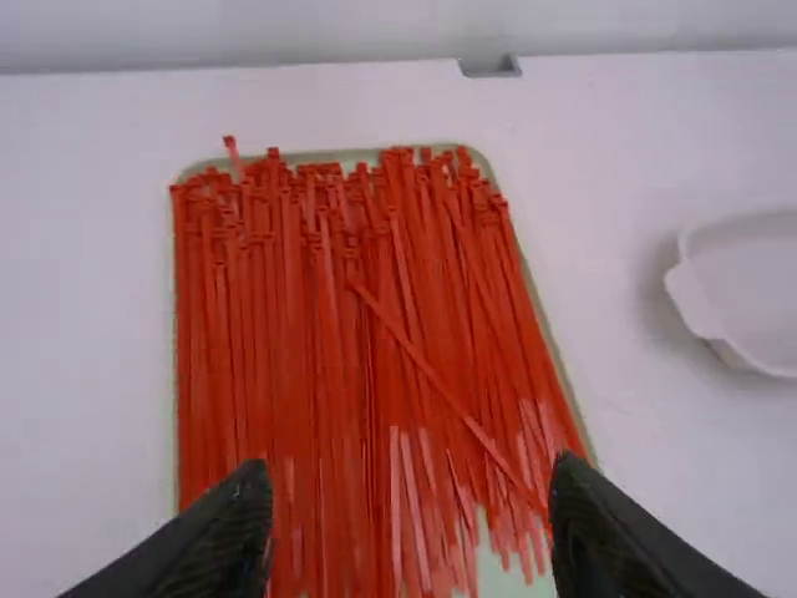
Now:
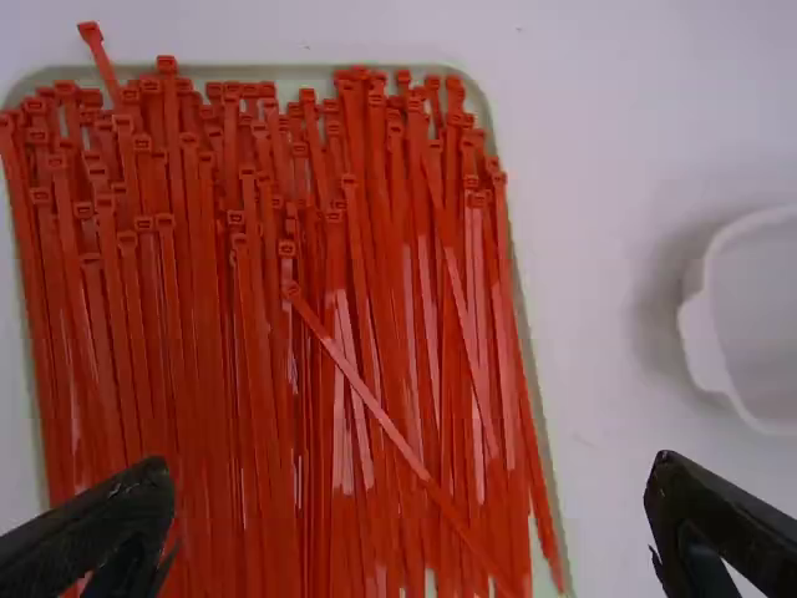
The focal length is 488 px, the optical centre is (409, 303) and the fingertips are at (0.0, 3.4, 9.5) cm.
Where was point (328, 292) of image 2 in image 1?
[380, 279]
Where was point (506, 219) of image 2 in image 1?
[512, 231]
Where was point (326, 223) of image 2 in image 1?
[377, 237]
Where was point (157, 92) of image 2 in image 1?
[266, 167]
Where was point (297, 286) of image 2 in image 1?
[357, 275]
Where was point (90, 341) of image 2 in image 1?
[216, 310]
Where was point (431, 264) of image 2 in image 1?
[457, 261]
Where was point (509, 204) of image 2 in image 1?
[513, 222]
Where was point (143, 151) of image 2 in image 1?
[256, 197]
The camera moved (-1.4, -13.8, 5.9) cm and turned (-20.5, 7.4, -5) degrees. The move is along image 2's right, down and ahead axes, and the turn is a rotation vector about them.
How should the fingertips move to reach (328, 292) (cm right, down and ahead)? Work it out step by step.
In image 1: (380, 279)
Lens distortion: small
Without the rotation = (380, 279) rotated by (20.5, -7.4, 5) degrees = (320, 85)
Disparity in y = 85 - 292 = -207 px
Pixels from centre = 85 - 303 = -218 px
Depth = (focal length × move down - pixels from centre × move ahead) / disparity = (488 × (-13.8) - (-218) × 5.9) / (-207) = (-6734.4 - (-1286.2)) / (-207) = -5448.2 / (-207) = 26.3 cm
Right of the camera = (x - centre x) × depth / focal length = (328 - 409) × 26.3 / 488 = -4.4 cm
Down from the camera = (y - centre y) × depth / focal length = (292 - 303) × 26.3 / 488 = -0.6 cm
Offset = (right, down, depth) - fingertips = (-4.4, -0.6, 26.3) - (0.0, 3.4, 9.5) = (-4.4, -4.0, 16.8) cm
Between the fingers? no
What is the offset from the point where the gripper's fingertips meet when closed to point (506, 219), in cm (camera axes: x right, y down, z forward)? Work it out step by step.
In image 1: (512, 231)
Lens distortion: small
Without the rotation = (512, 231) rotated by (20.5, -7.4, 5) degrees = (470, 46)
Disparity in y = 46 - 219 = -173 px
Pixels from centre = 46 - 303 = -257 px
Depth = (focal length × move down - pixels from centre × move ahead) / disparity = (488 × (-13.8) - (-257) × 5.9) / (-173) = (-6734.4 - (-1516.3)) / (-173) = -5218.1 / (-173) = 30.2 cm
Right of the camera = (x - centre x) × depth / focal length = (506 - 409) × 30.2 / 488 = 6.0 cm
Down from the camera = (y - centre y) × depth / focal length = (219 - 303) × 30.2 / 488 = -5.2 cm
Offset = (right, down, depth) - fingertips = (6.0, -5.2, 30.2) - (0.0, 3.4, 9.5) = (6.0, -8.6, 20.7) cm
Between the fingers? no
